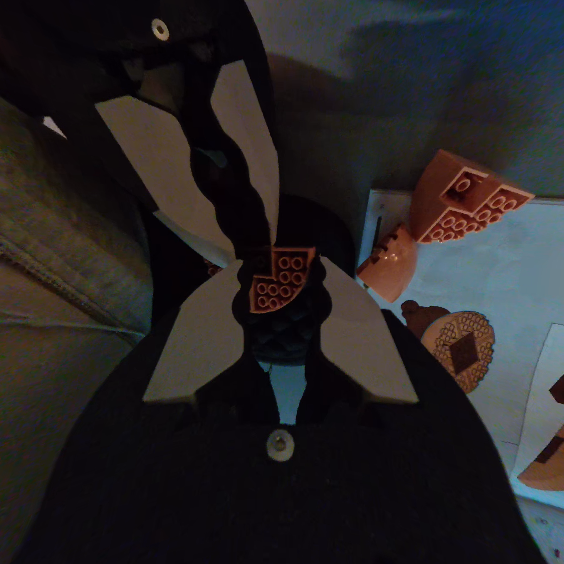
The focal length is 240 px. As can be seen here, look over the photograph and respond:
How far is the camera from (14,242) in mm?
115

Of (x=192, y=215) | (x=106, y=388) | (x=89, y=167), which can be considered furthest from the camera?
(x=89, y=167)

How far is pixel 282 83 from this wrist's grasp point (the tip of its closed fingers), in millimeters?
120

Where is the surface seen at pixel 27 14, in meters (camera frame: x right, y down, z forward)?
(-0.077, -0.081, 0.071)

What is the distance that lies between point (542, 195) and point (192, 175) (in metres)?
0.188

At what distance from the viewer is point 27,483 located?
4.59 inches

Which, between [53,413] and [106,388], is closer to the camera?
[106,388]

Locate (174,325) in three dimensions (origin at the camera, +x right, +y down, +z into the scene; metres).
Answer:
(-0.038, 0.015, 0.083)

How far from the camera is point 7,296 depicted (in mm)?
114

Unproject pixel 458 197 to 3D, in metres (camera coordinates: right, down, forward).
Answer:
(0.096, -0.046, 0.129)

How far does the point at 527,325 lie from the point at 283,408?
0.589 feet

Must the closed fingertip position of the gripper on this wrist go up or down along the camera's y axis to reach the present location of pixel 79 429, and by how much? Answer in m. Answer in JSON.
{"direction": "down", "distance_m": 0.045}

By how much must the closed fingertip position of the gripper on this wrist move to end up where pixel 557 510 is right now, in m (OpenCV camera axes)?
(0.188, 0.166, 0.017)

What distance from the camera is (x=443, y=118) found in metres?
0.136

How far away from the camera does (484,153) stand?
0.134 m

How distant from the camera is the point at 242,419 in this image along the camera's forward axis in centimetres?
18.4

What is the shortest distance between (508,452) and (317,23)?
29.6 centimetres

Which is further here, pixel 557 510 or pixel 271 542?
pixel 557 510

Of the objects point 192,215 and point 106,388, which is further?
point 192,215

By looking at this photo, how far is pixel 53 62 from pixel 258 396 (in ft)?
0.686

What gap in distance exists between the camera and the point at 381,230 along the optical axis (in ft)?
0.510

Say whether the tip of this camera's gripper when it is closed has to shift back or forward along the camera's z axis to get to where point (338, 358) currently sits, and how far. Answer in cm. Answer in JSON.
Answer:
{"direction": "back", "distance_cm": 7.1}

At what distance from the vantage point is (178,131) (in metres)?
0.102

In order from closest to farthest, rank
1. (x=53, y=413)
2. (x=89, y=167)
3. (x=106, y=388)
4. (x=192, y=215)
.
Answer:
(x=106, y=388), (x=192, y=215), (x=53, y=413), (x=89, y=167)

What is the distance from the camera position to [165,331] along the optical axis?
0.266 feet

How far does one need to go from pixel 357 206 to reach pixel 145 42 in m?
0.128

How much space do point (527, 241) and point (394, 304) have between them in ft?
0.262
